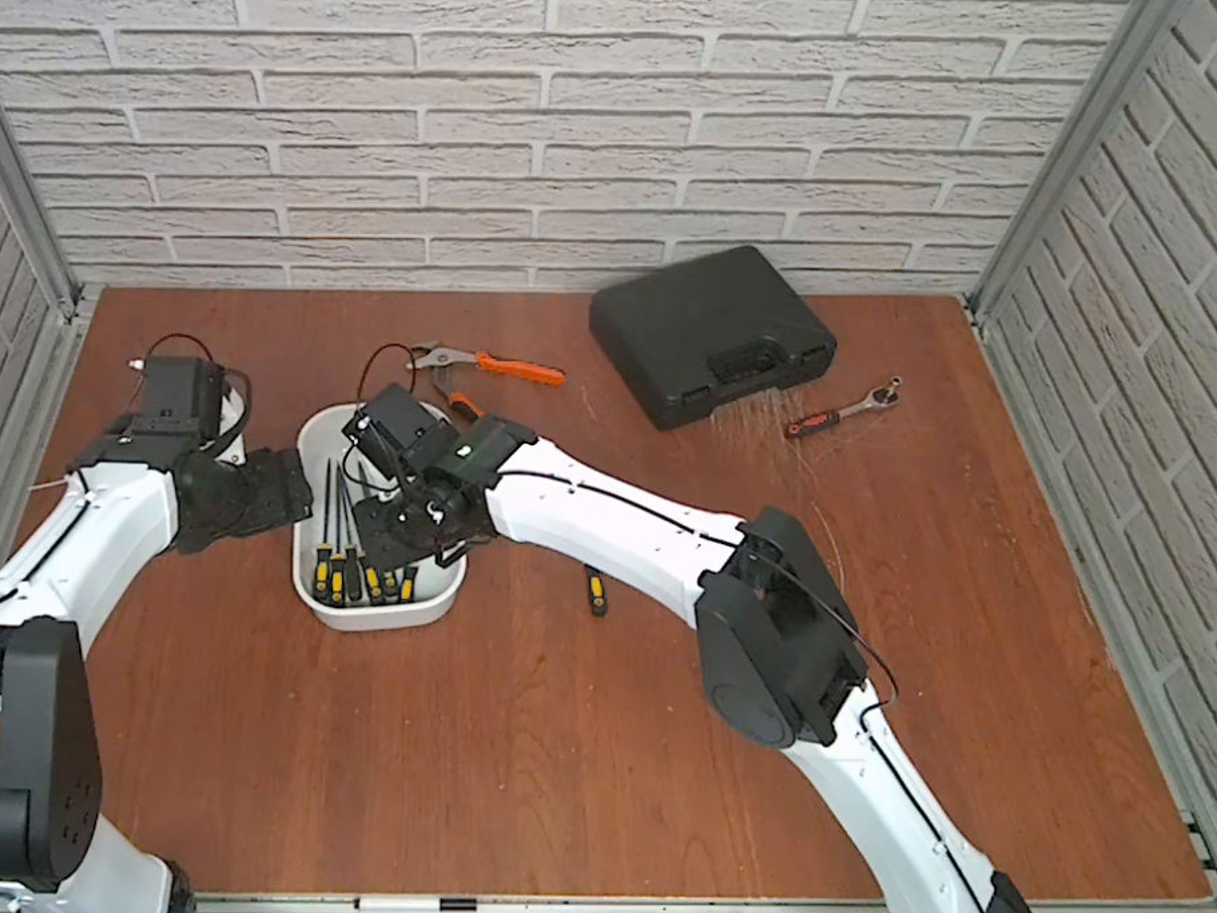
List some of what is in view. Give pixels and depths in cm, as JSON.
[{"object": "black plastic tool case", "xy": [689, 340], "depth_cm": 113.2}, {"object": "red handled ratchet wrench", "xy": [889, 392], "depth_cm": 111.3}, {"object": "orange handled pliers", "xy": [440, 354], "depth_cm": 116.1}]
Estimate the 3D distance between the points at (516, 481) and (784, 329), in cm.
57.4
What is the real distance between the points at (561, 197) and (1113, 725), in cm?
77.7
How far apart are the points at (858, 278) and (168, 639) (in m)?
0.935
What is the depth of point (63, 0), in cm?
96.8
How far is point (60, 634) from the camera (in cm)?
46.6
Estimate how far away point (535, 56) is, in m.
1.020
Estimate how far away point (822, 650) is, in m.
0.604
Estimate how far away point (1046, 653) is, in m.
0.938
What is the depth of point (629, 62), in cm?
102.4
